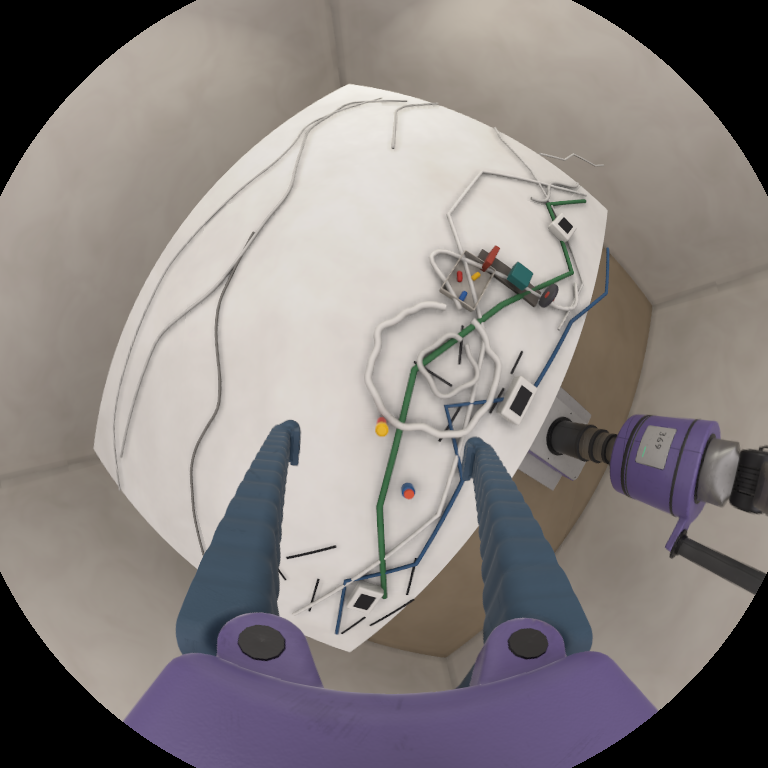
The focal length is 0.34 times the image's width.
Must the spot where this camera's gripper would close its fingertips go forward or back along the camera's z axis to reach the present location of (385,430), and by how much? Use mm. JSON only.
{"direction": "forward", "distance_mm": 135}

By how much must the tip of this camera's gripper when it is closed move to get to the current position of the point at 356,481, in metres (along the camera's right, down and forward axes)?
(-0.059, 0.140, 0.250)

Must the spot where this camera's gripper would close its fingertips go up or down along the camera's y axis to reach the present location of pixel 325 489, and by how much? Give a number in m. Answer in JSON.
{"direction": "down", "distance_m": 0.163}

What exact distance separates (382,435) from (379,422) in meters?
0.031

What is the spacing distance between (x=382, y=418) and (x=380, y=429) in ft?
0.308

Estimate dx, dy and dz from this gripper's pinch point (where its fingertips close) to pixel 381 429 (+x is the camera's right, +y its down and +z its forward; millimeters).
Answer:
(-2, 0, 135)

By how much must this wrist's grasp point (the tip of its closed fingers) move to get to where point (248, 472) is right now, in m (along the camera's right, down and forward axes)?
(-0.073, -0.027, -0.169)

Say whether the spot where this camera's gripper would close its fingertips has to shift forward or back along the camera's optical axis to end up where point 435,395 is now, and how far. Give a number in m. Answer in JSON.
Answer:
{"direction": "forward", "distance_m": 0.245}

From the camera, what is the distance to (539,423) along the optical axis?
0.552 m

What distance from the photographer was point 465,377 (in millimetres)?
551

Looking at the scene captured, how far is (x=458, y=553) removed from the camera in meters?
1.276

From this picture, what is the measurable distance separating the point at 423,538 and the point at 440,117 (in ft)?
4.491

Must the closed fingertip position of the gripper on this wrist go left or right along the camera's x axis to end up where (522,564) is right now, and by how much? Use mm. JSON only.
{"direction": "right", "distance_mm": 49}

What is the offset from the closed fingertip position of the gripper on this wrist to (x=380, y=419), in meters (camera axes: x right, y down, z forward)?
(-0.005, -0.007, 0.212)

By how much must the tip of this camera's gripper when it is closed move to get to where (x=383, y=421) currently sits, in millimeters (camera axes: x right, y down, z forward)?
(1, -7, 183)

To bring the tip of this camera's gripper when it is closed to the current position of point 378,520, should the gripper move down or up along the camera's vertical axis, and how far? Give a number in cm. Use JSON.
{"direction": "down", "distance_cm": 23.4}

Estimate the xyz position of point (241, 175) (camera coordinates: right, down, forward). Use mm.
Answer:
(-467, -683, 554)

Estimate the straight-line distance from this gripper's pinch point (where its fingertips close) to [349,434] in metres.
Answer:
0.264

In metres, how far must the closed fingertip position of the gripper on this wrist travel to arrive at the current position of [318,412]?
0.289

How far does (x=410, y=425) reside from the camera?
53.0 cm
